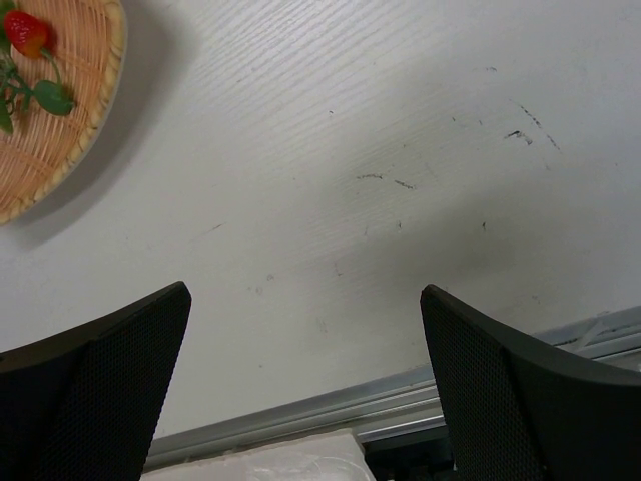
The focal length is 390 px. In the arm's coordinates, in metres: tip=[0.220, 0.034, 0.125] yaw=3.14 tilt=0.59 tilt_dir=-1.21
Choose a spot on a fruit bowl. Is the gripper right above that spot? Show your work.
Fruit bowl: at (75, 95)
Where the gripper would land: (352, 214)
Offset right in the picture ≈ -0.180 m
Offset up in the picture ≈ 0.074 m
Picture right, in the arm's axes = (cos(yaw), sin(yaw)) = (cos(3.14), sin(3.14)) = (-1.000, 0.002)
Picture up, in the arm's axes = (-sin(yaw), cos(yaw)) = (-0.002, -1.000)
Move = offset right × picture right + offset up × picture up = -0.180 × (-1.000, 0.002) + 0.074 × (-0.002, -1.000) = (0.180, -0.074) m
New position = tip + move = (0.220, 0.034) + (0.180, -0.074) = (0.400, -0.040) m
Distance to move = √(0.180² + (-0.074)²) = 0.195 m
Lined up (within 0.02 m)? 0.195 ≥ 0.02, so no
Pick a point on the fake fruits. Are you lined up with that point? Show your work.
Fake fruits: at (26, 32)
Where the gripper would land: (352, 214)
Offset right in the picture ≈ -0.199 m
Offset up in the picture ≈ 0.109 m
Picture right, in the arm's axes = (cos(yaw), sin(yaw)) = (cos(3.14), sin(3.14)) = (-1.000, 0.002)
Picture up, in the arm's axes = (-sin(yaw), cos(yaw)) = (-0.002, -1.000)
Move = offset right × picture right + offset up × picture up = -0.199 × (-1.000, 0.002) + 0.109 × (-0.002, -1.000) = (0.199, -0.109) m
New position = tip + move = (0.220, 0.034) + (0.199, -0.109) = (0.419, -0.075) m
Distance to move = √(0.199² + (-0.109)²) = 0.227 m
Lined up (within 0.02 m)? 0.227 ≥ 0.02, so no
